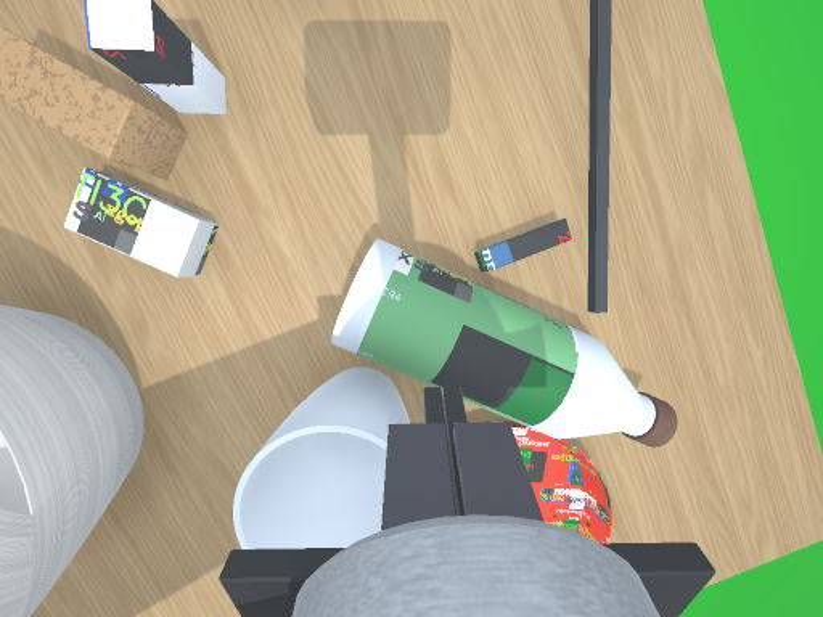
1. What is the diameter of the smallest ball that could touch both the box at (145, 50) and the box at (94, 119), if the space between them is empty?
Approx. 0.9 centimeters
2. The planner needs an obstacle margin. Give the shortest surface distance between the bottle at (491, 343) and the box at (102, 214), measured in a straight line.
Approx. 10.0 centimeters
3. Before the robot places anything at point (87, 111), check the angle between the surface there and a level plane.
Approx. 0°
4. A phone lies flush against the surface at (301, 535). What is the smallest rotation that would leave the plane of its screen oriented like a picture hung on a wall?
Approx. 2°
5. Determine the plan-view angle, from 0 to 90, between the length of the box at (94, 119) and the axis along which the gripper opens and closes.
Approx. 30°
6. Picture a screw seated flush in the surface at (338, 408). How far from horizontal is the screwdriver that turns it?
Approx. 2°
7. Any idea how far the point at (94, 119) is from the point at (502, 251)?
Approx. 22.3 centimeters
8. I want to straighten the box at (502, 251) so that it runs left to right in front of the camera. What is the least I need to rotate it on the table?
Approx. 21°
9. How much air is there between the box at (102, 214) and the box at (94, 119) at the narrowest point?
Approx. 1.1 centimeters
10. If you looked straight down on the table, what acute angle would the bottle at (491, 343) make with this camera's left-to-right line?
Approx. 24°
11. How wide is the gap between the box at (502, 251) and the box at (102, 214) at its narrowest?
Approx. 16.7 centimeters
